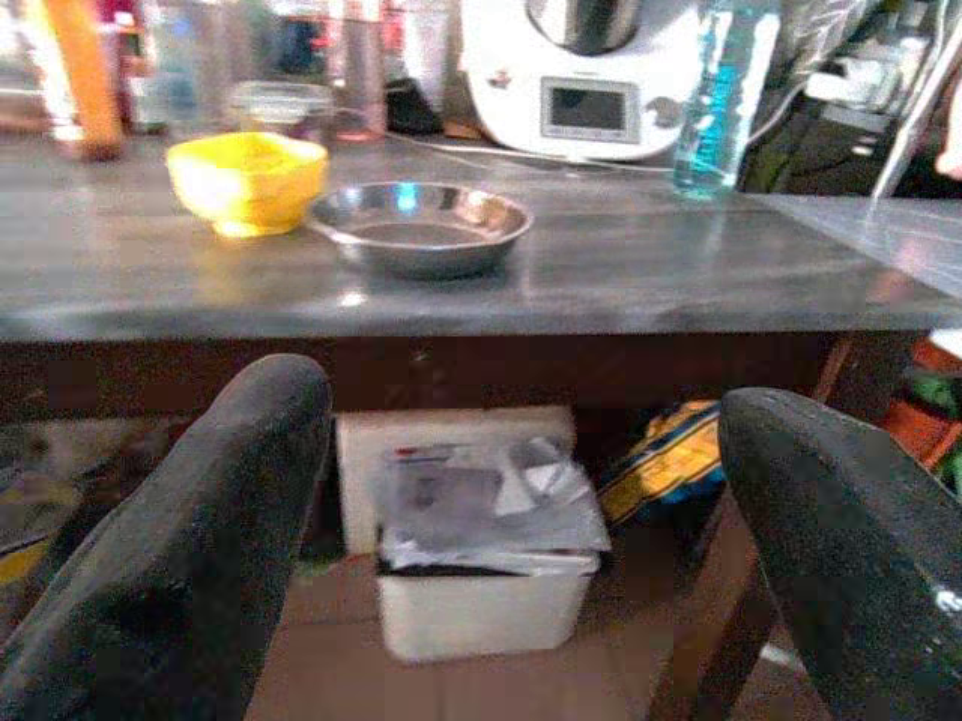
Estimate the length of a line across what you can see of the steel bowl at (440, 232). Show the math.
True size ~ 14.1 cm
Opposite edges: (311, 214), (515, 243)
Size in the image = sqrt((515 - 311)**2 + (243 - 214)**2) = 206 px
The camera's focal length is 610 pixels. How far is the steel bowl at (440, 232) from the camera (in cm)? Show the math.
Distance from the camera = focal length * true size / size in the image = 610 * 14.1 / 206 = 41.8 cm
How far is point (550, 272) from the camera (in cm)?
41.4
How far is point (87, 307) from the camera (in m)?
0.329
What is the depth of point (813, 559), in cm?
7.5
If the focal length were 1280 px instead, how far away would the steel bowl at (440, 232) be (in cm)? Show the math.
Distance from the camera = focal length * true size / size in the image = 1280 * 14.1 / 206 = 87.6 cm
